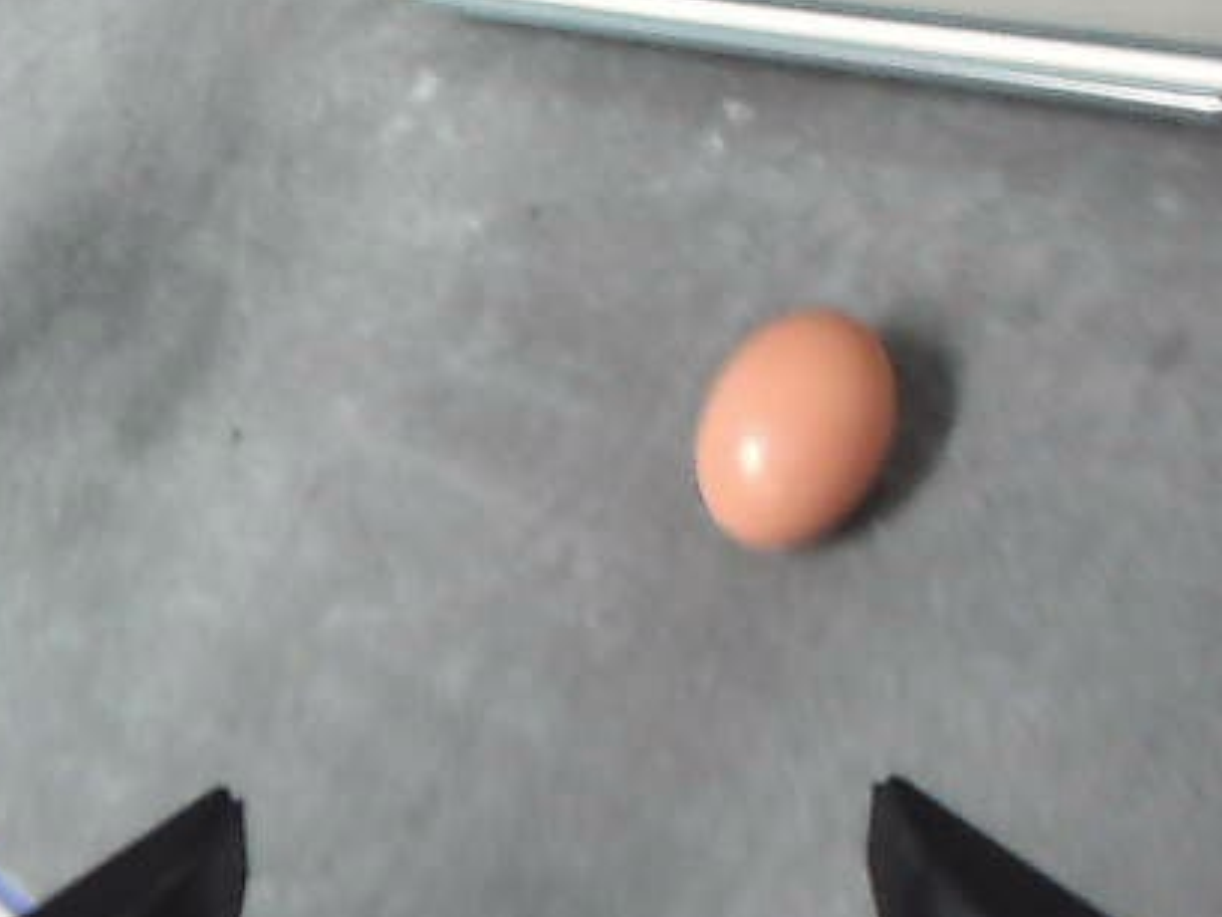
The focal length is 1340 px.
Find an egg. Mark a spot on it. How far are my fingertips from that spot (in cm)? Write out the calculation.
Where the fingertips would meet: pixel (566, 827), depth ≈ 12.3 cm
Egg: pixel (799, 425), depth ≈ 30.5 cm
Forward = object depth - fingertip depth = 30.5 - 12.3 = 18.2 cm
Right of the fingertips ≈ 5.4 cm
Down from the fingertips ≈ -4.7 cm
Distance = √(forward² + right² + down²) = √(18.2² + 5.4² + (-4.7)²) = 19.6 cm
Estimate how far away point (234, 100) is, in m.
0.518
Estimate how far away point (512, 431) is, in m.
0.391
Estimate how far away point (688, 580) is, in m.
0.345
